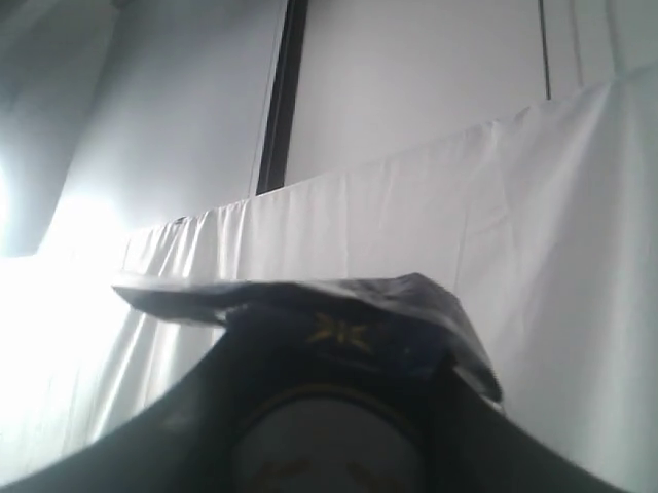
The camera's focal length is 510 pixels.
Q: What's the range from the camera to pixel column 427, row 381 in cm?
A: Approximately 9.1 centimetres.
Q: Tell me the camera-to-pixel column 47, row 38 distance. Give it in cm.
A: Approximately 245.6 centimetres.
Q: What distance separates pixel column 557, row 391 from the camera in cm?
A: Approximately 49.2 centimetres.
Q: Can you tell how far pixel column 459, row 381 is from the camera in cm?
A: Approximately 9.2 centimetres.
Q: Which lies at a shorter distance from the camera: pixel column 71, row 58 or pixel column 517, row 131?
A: Pixel column 517, row 131.
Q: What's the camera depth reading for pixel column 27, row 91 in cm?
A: Approximately 237.7 centimetres.
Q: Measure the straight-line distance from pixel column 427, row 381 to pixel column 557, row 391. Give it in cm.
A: Approximately 46.9 centimetres.
